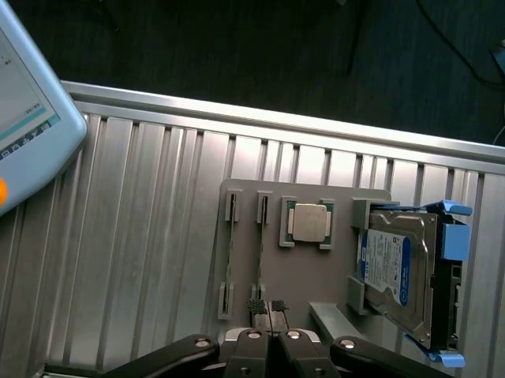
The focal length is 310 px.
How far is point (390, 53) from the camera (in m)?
1.308
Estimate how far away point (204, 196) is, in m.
0.380
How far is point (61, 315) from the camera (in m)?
0.368
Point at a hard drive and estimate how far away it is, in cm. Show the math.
Position in the image: (413, 283)
Edges: (405, 332), (411, 212)
Span in the image = sqrt((411 - 405)^2 + (332 - 212)^2) = 120 px
Actual span: about 10.0 cm
Depth = focal length * actual span / span in the image = 310 * 10.0 / 120 = 25.8 cm
